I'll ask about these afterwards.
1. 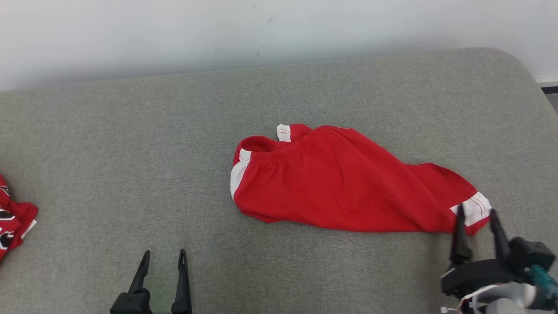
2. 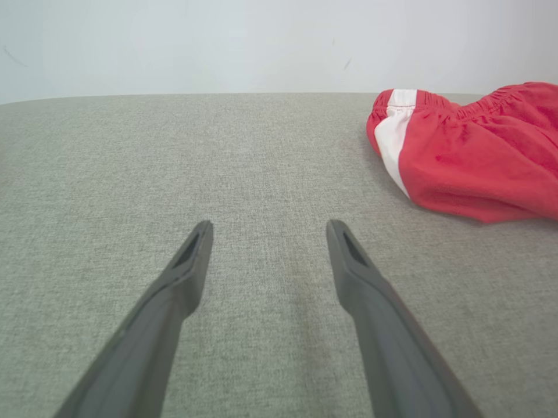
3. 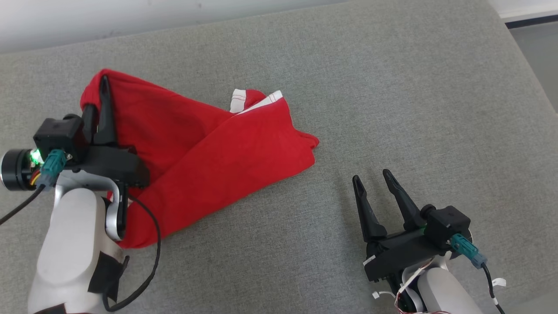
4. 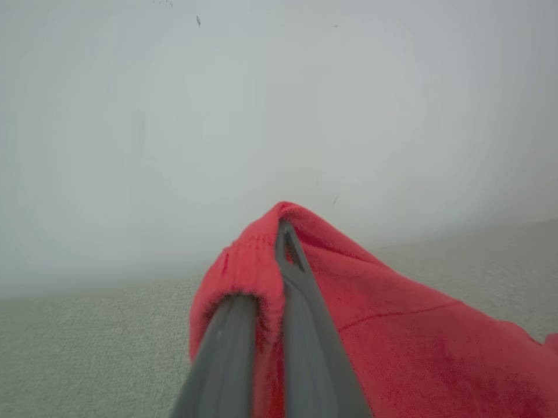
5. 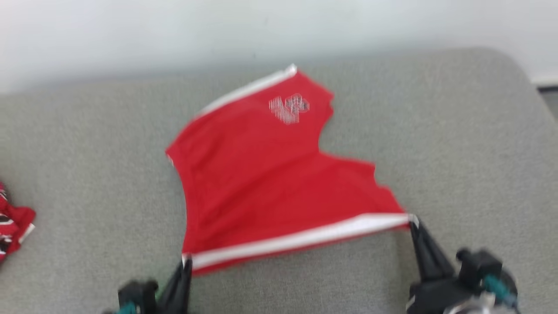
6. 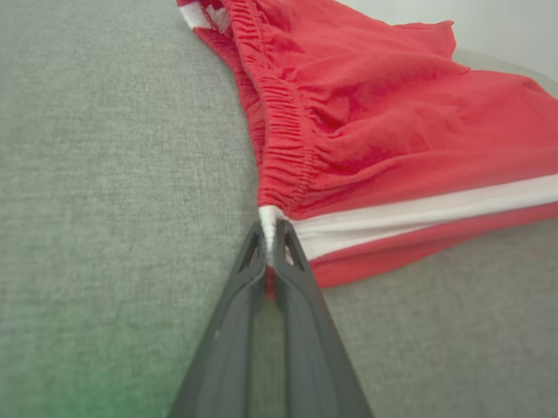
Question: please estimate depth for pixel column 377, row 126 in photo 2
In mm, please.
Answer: 226

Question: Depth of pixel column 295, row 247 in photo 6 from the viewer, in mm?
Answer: 94

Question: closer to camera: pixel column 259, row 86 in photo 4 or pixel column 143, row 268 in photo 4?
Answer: pixel column 259, row 86 in photo 4

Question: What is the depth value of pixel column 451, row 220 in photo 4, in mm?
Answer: 565

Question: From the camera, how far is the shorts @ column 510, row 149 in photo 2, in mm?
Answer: 192

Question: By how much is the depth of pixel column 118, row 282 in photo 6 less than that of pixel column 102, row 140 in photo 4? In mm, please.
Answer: 280

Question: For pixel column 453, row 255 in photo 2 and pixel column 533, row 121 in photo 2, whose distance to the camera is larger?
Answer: pixel column 533, row 121 in photo 2

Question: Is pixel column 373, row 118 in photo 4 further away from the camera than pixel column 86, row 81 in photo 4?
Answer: Yes

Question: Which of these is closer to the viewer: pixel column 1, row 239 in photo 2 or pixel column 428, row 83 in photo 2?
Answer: pixel column 1, row 239 in photo 2

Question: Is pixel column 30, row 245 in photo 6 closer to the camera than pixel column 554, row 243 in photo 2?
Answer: Yes

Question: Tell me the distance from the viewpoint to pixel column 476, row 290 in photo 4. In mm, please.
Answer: 282

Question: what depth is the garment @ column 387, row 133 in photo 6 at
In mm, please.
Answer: 155

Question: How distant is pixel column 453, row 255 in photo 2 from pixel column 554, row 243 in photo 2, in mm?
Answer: 80

